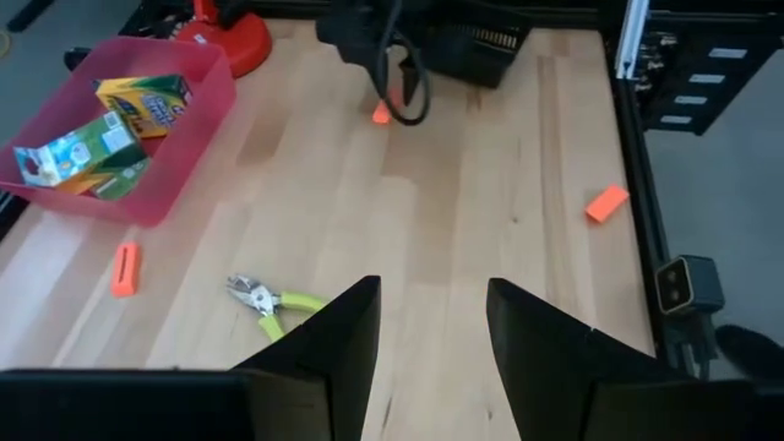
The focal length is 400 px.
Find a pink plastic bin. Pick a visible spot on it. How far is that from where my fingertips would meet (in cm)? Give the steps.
Where the fingertips would meet: at (432, 294), depth: about 11.0 cm
Pink plastic bin: at (126, 56), depth: about 55.1 cm
Ahead = object depth - fingertip depth = 55.1 - 11.0 = 44.1 cm
Right of the fingertips: about -38.8 cm
Down from the fingertips: about -25.5 cm
Distance = sqrt(ahead^2 + right^2 + down^2) = sqrt(44.1^2 + (-38.8)^2 + (-25.5)^2) = 64.0 cm
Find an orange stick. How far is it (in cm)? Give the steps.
Pixel: (129, 251)
Opposite edges: (123, 296), (129, 243)
Size in the image = sqrt((129 - 123)^2 + (296 - 243)^2) = 53 px
True size: about 6.0 cm
Distance from the camera = focal length * true size / size in the image = 400 * 6.0 / 53 = 45.3 cm
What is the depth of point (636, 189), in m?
0.44
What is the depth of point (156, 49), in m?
0.54
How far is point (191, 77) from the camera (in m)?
0.56
